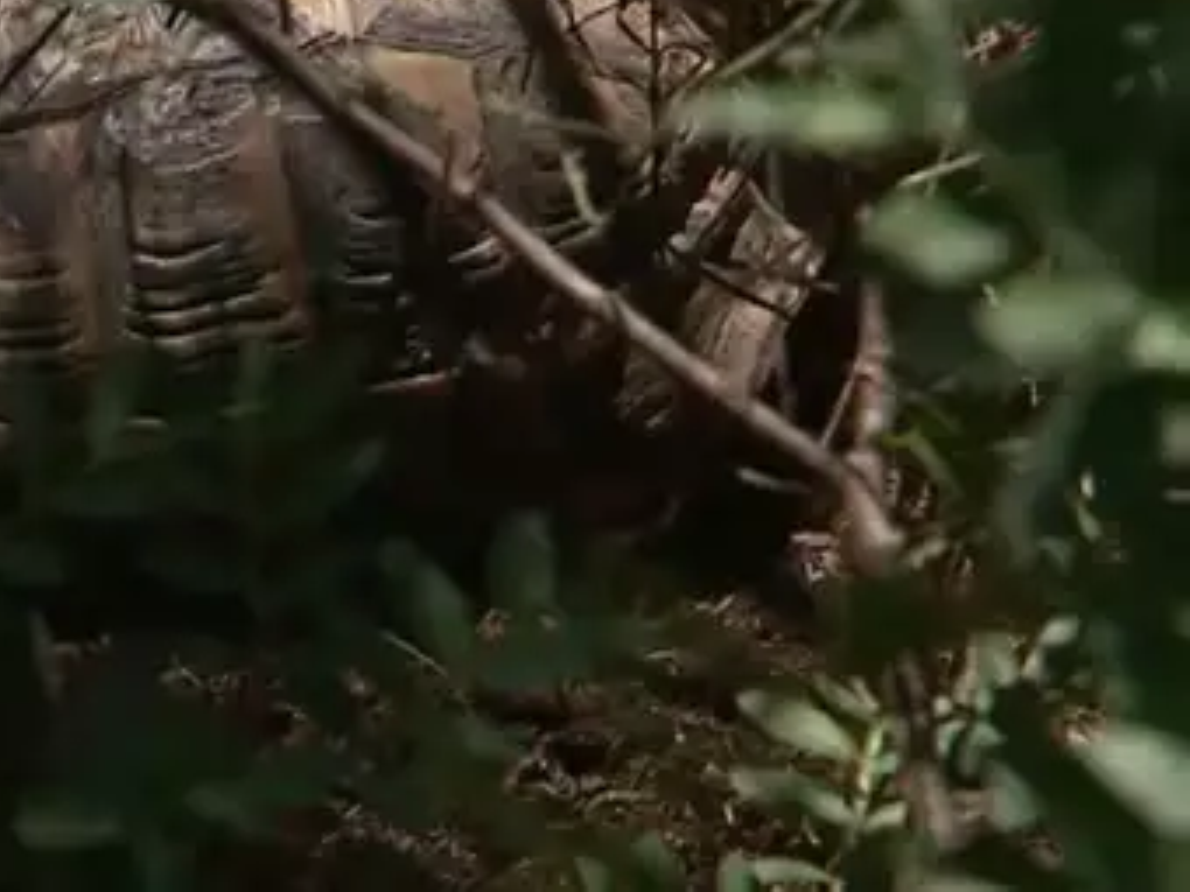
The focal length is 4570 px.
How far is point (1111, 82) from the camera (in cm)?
56.8
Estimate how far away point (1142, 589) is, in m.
0.59
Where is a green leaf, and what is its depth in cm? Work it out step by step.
Position in the image: (806, 117)
Edge pixels: (684, 106), (932, 127)
Apparent span = √((932 - 684)² + (127 - 106)²) = 249 px
Actual span ≈ 3.3 cm
Distance from the camera = focal length · actual span / apparent span = 4570 · 3.3 / 249 = 60.6 cm
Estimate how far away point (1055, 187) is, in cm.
56.8
